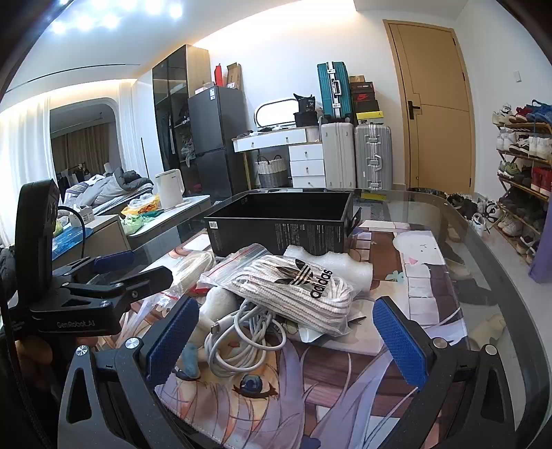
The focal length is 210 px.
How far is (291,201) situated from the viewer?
1.090 ft

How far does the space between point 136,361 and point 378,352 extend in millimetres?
162

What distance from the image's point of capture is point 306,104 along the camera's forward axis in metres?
1.740

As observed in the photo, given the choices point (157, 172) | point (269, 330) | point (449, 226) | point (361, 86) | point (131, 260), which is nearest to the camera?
point (269, 330)

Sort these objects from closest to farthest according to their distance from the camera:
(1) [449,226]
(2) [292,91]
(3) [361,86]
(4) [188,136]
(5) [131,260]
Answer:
1. (5) [131,260]
2. (1) [449,226]
3. (3) [361,86]
4. (2) [292,91]
5. (4) [188,136]

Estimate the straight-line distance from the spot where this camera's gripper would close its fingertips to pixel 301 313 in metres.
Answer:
0.031

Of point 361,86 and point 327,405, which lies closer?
point 327,405

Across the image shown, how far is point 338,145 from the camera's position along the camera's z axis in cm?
177.3

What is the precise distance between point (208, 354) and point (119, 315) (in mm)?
68

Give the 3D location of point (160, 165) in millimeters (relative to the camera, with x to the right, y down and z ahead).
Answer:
(-1960, -1143, 2731)

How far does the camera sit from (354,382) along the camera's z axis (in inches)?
4.77

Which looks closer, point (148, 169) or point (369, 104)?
point (369, 104)

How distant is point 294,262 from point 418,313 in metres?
0.132

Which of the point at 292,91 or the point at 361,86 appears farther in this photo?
the point at 292,91

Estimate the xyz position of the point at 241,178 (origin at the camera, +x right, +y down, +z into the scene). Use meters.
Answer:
(-0.540, -0.743, 2.456)

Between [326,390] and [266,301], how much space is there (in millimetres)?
82

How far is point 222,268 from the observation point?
0.632 ft

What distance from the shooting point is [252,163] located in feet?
8.050

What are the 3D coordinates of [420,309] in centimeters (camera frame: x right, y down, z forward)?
(13.3, 6.9, 17.1)

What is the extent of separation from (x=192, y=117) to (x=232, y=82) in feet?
2.344

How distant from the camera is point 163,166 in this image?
273.5 centimetres

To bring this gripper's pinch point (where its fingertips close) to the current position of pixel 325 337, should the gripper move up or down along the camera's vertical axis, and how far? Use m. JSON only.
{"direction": "down", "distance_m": 0.047}

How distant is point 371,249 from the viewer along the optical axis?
0.943 feet

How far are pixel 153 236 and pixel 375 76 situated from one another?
2.506 meters

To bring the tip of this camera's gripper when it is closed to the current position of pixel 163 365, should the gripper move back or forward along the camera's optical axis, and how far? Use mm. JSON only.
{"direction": "back", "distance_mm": 68}

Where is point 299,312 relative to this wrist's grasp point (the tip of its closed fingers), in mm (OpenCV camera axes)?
(9, 18, 23)

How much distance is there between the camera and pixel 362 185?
185.6 cm
